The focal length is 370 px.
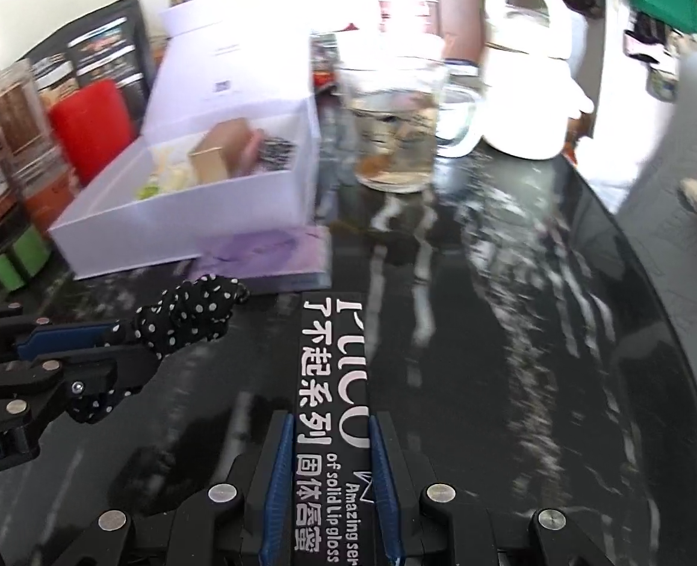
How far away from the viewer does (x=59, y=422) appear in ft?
0.547

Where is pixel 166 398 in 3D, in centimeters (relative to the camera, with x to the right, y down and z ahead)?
(-10.0, 6.1, 17.8)

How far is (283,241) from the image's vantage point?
24.5 cm

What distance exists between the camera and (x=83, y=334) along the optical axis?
132 mm

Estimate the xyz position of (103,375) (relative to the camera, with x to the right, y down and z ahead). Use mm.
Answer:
(-93, 33, 115)

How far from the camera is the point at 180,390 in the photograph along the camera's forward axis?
7.13 inches

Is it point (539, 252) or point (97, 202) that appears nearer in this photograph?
point (539, 252)

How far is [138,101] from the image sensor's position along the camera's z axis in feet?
1.413

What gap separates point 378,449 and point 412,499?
24 mm

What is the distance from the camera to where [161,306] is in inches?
5.71

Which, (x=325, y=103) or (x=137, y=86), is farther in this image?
(x=325, y=103)

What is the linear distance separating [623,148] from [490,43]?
1.902 m

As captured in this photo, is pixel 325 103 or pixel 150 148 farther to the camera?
pixel 325 103

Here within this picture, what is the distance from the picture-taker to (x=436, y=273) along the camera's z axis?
231 millimetres

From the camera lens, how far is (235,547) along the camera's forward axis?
0.059 meters

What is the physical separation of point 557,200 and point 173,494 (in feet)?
1.169

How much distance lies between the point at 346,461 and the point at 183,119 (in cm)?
44.2
